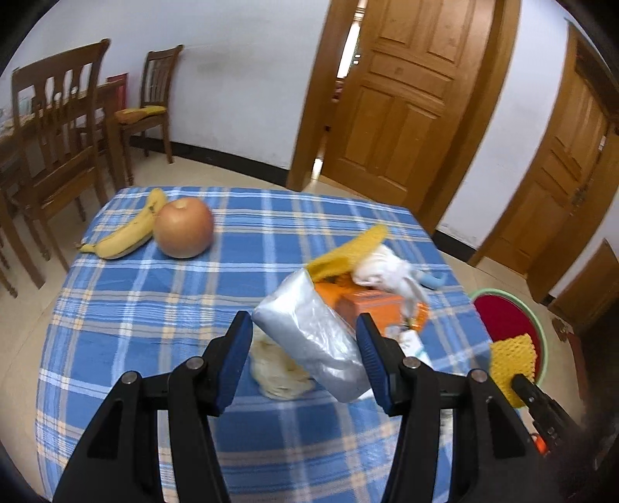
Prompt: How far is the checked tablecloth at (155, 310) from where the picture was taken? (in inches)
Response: 8 in

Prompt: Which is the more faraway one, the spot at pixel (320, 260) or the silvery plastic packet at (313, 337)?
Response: the spot at pixel (320, 260)

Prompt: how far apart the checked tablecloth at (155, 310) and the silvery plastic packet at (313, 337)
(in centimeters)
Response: 18 cm

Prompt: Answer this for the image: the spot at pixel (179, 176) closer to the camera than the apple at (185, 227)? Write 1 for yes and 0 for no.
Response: 0

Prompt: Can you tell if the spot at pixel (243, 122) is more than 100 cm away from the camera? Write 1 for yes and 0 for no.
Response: 1

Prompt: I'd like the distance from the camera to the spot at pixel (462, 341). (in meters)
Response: 0.25 m

